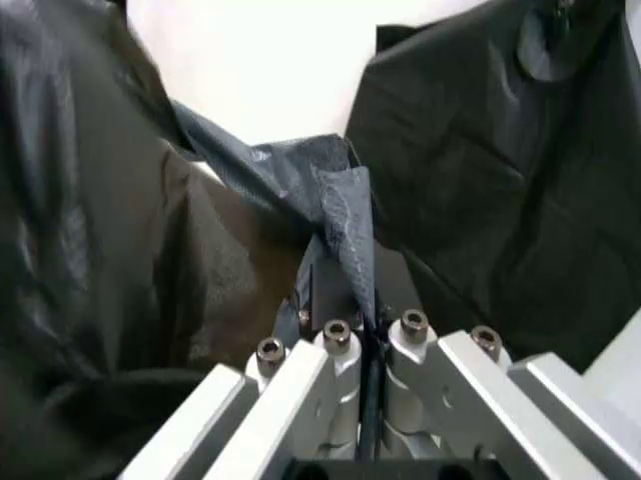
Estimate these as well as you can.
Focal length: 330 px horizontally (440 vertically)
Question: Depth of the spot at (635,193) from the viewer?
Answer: Roughly 10.2 in from the viewpoint.

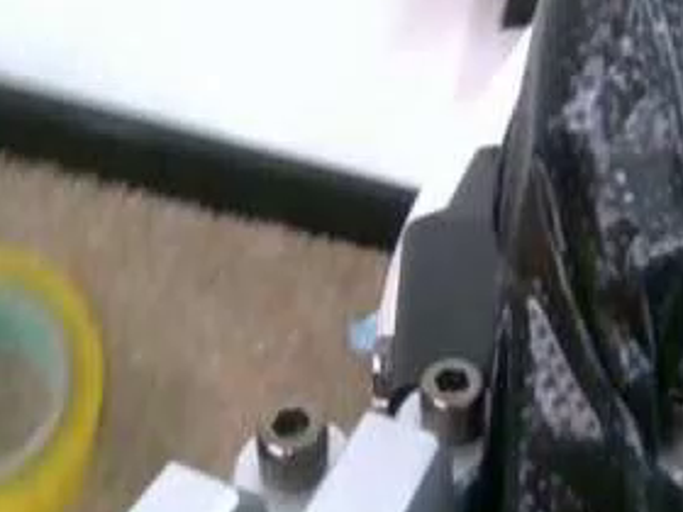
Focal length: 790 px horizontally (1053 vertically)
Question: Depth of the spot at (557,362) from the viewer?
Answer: Roughly 3.4 in from the viewpoint.

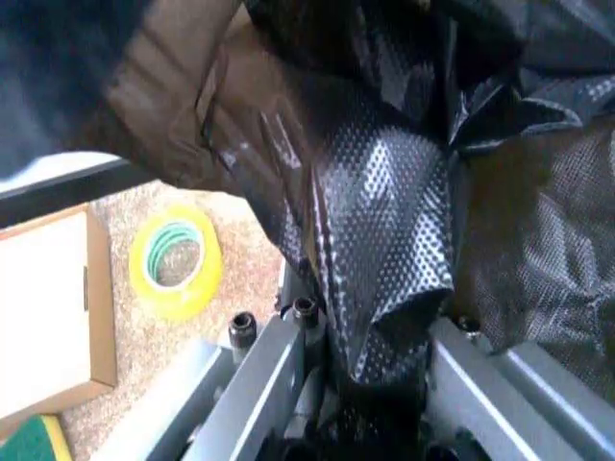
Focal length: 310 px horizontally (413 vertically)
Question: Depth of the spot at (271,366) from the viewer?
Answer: Roughly 2.9 in from the viewpoint.

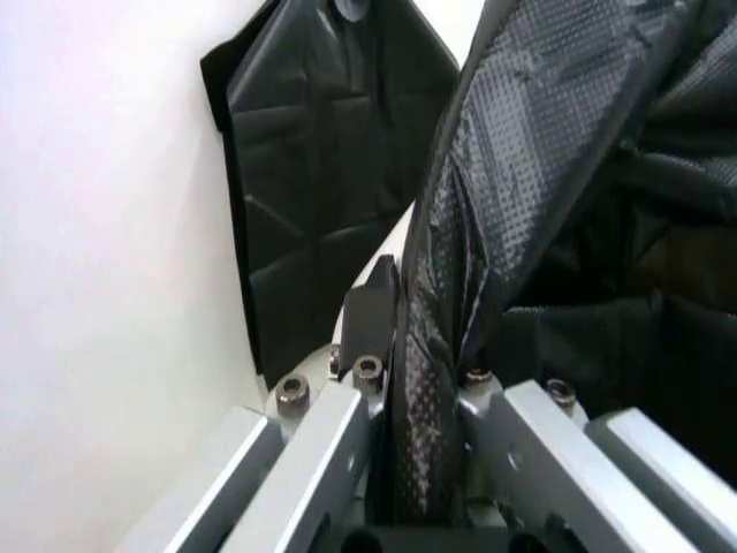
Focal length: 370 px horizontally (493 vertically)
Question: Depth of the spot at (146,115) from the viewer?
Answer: Roughly 13.5 in from the viewpoint.

